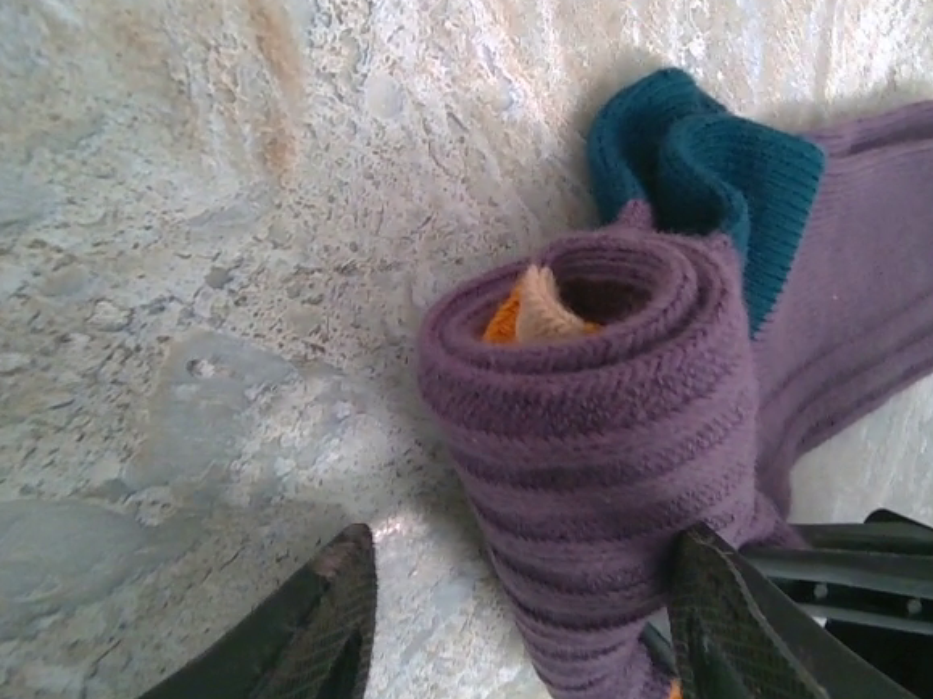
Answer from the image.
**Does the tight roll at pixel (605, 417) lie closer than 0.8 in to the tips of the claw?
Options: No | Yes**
No

